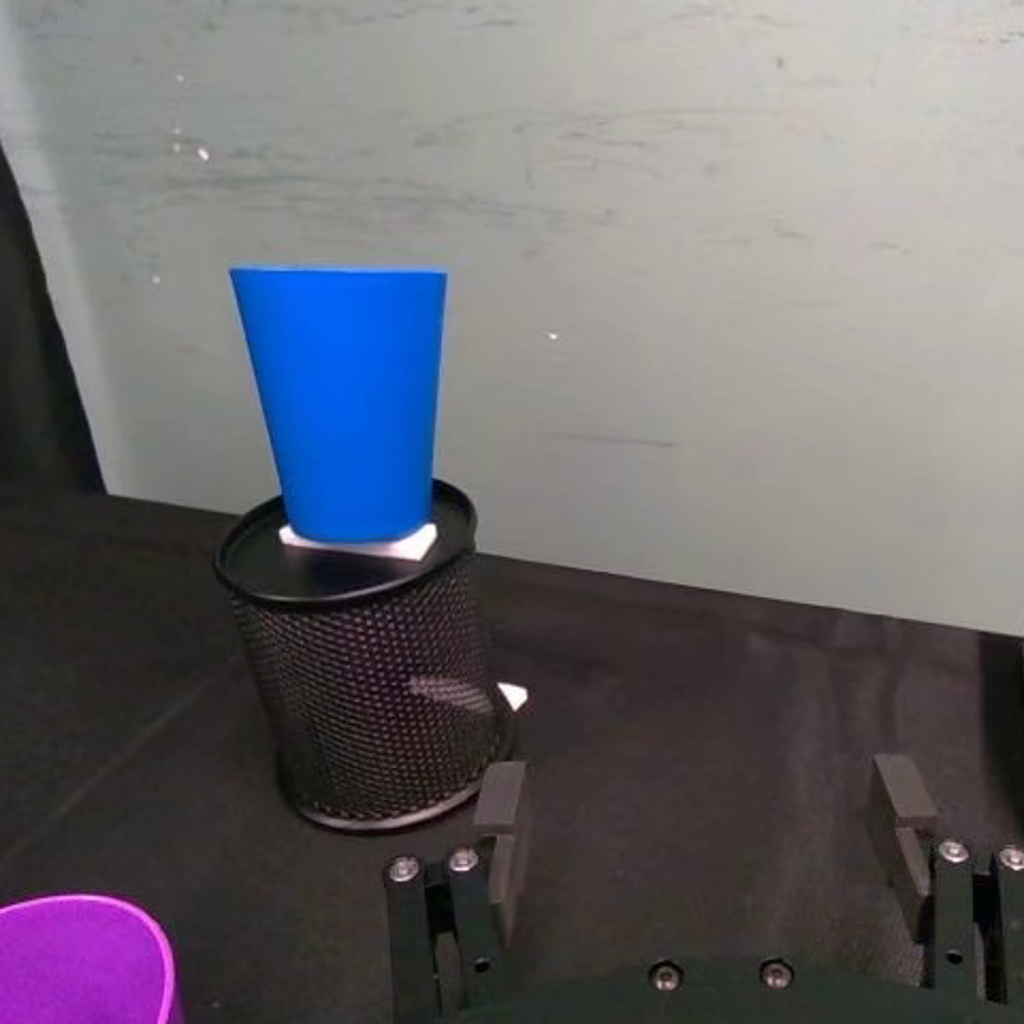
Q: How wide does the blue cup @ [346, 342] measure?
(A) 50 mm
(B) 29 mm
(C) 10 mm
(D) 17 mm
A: (A) 50 mm
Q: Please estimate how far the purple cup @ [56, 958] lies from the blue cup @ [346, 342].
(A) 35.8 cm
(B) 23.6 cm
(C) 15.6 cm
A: (C) 15.6 cm
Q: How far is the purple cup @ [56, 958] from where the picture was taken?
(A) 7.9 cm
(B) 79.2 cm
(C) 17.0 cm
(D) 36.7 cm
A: (C) 17.0 cm
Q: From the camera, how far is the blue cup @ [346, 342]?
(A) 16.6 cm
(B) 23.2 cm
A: (B) 23.2 cm
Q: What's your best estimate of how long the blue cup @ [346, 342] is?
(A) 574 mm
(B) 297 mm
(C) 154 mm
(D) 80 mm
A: (D) 80 mm
